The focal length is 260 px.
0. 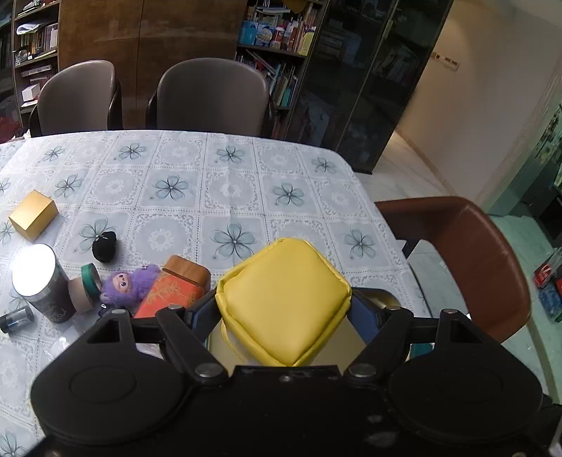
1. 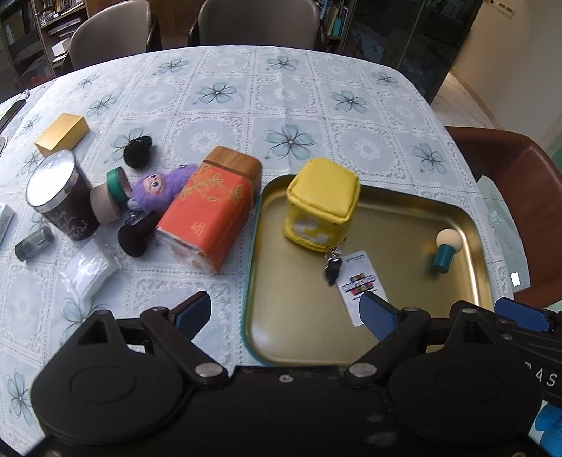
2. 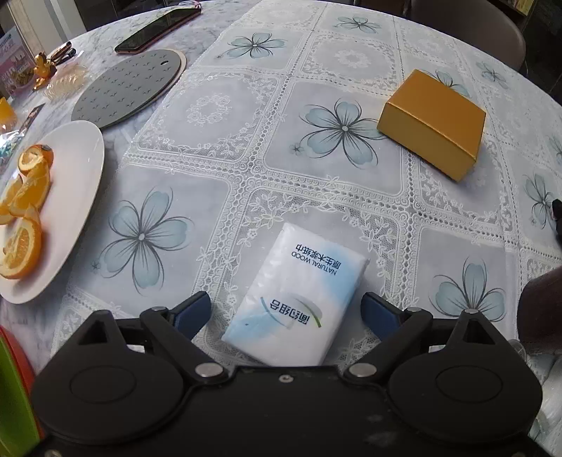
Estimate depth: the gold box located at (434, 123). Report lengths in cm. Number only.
17.1
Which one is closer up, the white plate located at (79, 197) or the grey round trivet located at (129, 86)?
white plate
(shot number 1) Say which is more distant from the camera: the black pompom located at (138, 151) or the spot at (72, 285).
black pompom located at (138, 151)
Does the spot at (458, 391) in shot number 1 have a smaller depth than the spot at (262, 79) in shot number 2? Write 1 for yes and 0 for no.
1
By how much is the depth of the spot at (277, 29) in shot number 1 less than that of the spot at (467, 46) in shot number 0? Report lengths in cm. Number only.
98.2
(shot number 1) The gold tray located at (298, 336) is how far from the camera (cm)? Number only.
24.8
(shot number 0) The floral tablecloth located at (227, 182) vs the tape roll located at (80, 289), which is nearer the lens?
tape roll
